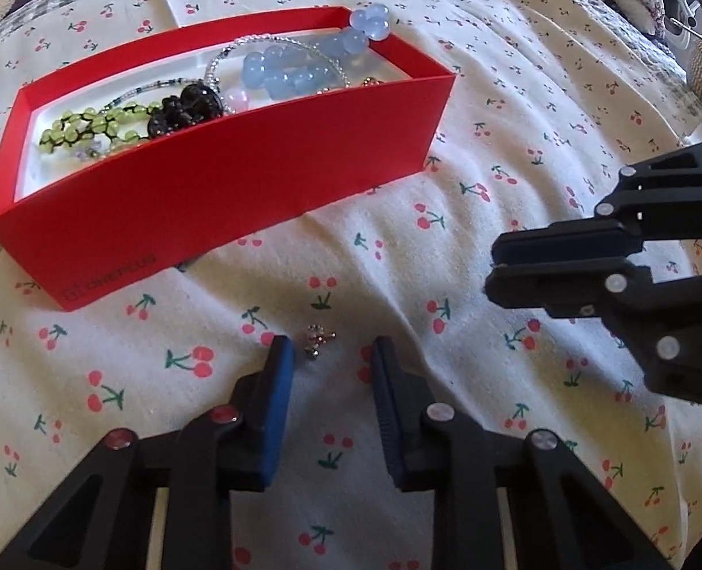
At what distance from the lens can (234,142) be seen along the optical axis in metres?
0.095

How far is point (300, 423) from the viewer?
0.111 m

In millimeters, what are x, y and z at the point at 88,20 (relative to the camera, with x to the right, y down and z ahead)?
(-217, -218, 166)

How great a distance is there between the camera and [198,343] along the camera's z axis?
11.3 cm

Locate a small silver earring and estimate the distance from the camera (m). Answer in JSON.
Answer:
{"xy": [316, 342], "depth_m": 0.123}

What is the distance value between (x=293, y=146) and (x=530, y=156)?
5.79 inches

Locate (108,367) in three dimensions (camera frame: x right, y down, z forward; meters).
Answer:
(-0.082, 0.030, 0.098)

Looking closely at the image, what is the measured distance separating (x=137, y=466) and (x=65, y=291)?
78 mm

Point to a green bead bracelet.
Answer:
(87, 126)

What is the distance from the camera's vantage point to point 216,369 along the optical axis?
111 millimetres

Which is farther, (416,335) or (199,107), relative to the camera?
(416,335)

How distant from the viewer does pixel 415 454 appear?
2.84 inches

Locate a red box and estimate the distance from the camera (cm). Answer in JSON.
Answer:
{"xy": [207, 185], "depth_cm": 10.3}

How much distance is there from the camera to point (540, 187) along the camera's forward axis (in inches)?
6.74

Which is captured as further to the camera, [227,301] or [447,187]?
[447,187]

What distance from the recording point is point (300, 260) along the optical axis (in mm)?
133

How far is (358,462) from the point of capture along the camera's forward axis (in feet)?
0.354

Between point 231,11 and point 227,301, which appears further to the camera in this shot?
point 231,11

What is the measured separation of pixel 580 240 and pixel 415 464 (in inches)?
3.61

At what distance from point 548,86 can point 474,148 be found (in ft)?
0.488
